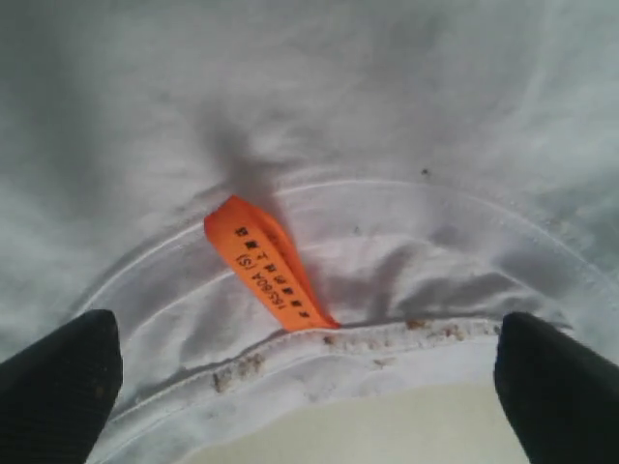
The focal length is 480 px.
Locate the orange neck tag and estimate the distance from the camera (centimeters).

(266,262), 12.6 centimeters

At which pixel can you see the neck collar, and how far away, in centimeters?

(386,339), 14.2 centimeters

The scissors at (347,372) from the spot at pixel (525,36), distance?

No scissors in this image.

